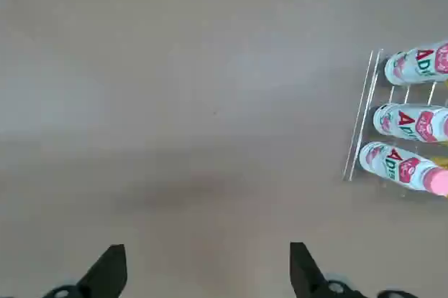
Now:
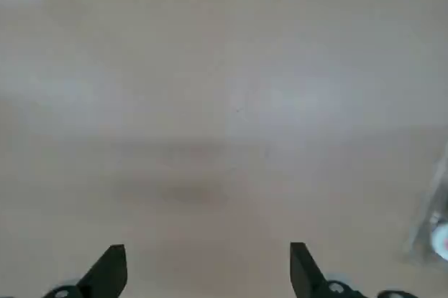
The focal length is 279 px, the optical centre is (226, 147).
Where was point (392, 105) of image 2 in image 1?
[309, 48]
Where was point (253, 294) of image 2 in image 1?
[223, 227]
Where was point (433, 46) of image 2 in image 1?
out of view
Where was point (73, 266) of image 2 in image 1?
[70, 231]
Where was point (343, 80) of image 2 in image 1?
[264, 34]
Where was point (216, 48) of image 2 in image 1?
[153, 24]
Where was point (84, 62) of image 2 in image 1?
[42, 55]
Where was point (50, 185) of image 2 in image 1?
[36, 167]
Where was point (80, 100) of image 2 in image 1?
[46, 89]
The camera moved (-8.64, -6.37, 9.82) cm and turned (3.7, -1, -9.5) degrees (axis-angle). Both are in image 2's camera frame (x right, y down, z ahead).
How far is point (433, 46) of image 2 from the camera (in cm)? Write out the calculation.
Same point in image 1: out of view, so can't triangulate
Depth ≈ 48.8 cm
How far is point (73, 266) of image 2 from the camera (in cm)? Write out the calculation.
Same point in image 1: (70, 231)
Lens distortion: small
Corrected for the turn = (70, 231) rotated by (-3.7, 1, 9.5) degrees = (60, 223)
Shift in y = 223 - 266 = -43 px
Pixels from centre = 223 - 147 = 76 px
Depth = (focal length * move down - pixels from centre * move ahead) / shift = (279 * (-6.37) - 76 * 9.82) / (-43) = (-1777.23 - 746.32) / (-43) = -2523.55 / (-43) = 58.7 cm
